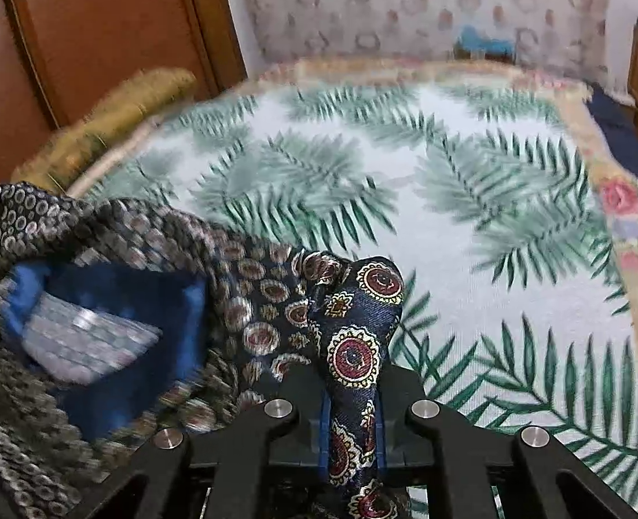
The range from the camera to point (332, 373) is 9 centimeters.
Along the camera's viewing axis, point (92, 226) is 26 centimeters out.
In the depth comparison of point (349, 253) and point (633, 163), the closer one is point (349, 253).
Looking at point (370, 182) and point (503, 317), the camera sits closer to point (503, 317).
